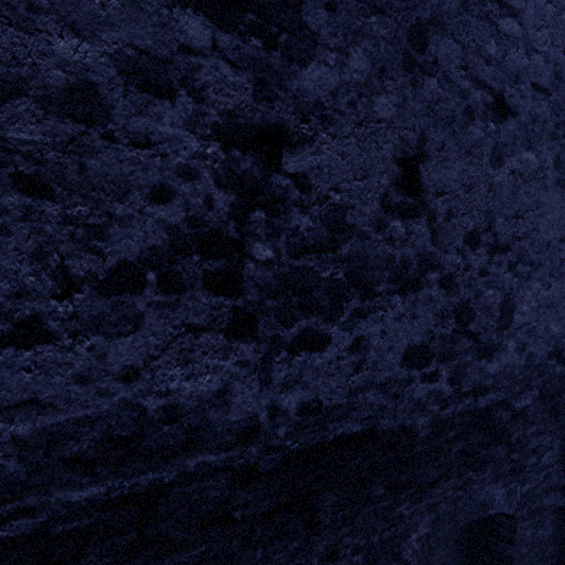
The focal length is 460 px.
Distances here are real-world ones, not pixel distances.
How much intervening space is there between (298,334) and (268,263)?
38cm

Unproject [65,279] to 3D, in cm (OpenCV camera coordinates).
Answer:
(-76, -1, 157)

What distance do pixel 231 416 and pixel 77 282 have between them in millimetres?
885

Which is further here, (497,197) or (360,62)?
(497,197)

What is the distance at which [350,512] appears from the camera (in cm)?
255

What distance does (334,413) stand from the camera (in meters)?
2.40

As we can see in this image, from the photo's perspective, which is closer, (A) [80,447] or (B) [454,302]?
(A) [80,447]

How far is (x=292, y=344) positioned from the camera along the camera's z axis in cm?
219

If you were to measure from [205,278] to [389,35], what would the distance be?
5.17 feet

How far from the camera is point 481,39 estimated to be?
2.94 m

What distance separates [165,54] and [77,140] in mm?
484

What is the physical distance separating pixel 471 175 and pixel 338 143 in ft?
3.64

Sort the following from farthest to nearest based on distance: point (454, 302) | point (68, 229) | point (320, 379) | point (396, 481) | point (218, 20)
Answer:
1. point (454, 302)
2. point (396, 481)
3. point (320, 379)
4. point (218, 20)
5. point (68, 229)

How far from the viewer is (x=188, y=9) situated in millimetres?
1823

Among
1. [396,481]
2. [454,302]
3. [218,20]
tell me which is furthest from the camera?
[454,302]

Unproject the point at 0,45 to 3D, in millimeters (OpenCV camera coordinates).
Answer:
(-883, -733, 1445)

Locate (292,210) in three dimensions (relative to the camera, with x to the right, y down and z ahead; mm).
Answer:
(37, -320, 2161)

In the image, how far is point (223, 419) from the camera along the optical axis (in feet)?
6.49

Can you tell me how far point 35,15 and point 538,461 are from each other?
456 cm

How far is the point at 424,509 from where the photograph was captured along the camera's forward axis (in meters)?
3.01

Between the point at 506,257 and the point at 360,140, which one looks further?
the point at 506,257

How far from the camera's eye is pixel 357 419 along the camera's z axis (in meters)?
2.52

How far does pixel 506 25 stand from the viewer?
3082 mm
